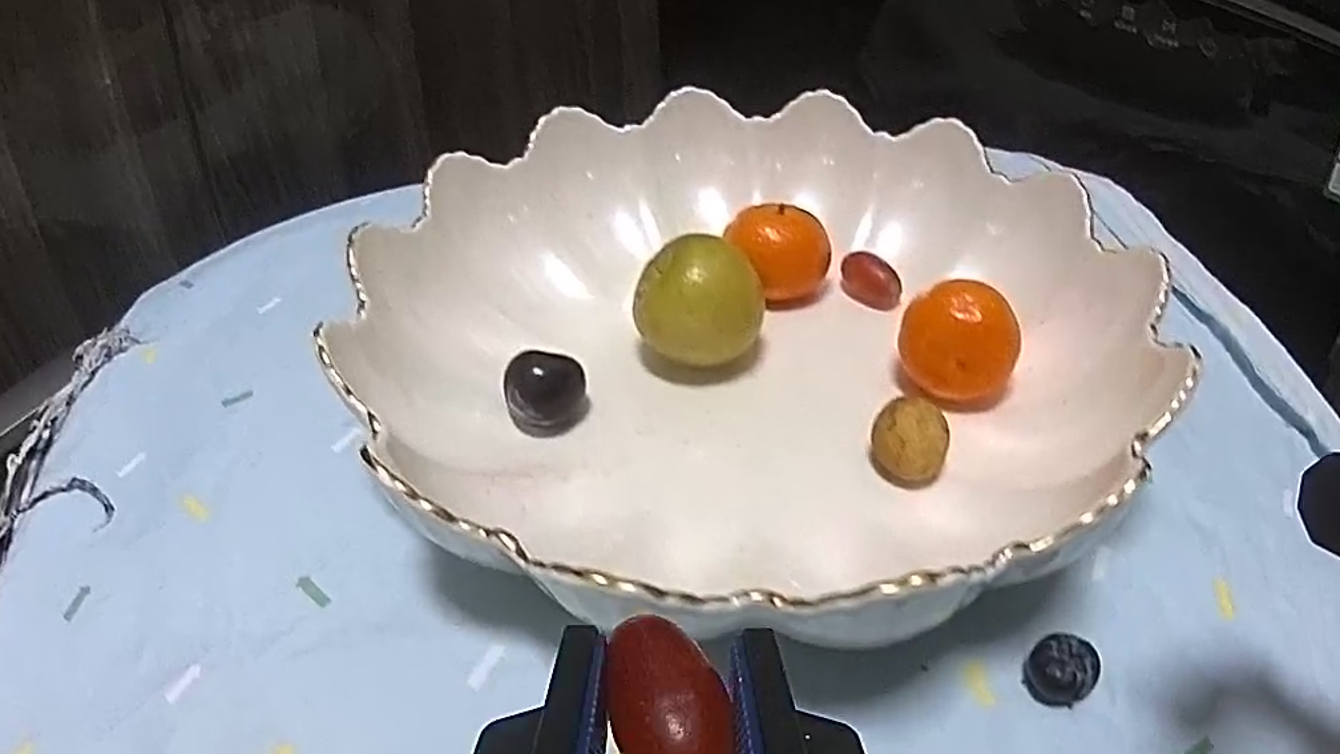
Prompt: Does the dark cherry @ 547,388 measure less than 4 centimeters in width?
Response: yes

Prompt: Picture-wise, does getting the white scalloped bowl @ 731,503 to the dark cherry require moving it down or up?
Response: up

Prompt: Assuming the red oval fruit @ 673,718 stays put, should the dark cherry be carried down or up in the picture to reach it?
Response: down

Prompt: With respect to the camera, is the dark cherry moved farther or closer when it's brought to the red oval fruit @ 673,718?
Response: closer

